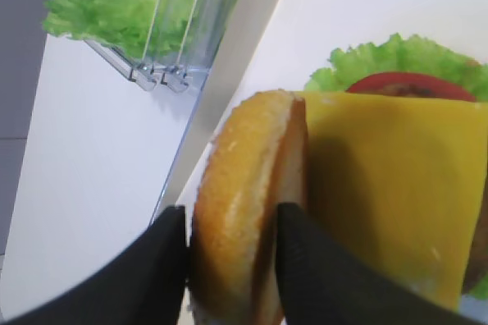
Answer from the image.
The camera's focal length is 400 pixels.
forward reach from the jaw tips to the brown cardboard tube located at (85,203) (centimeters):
Not in frame
sideways alignment to the red tomato slice located at (410,84) (centimeters):
7 right
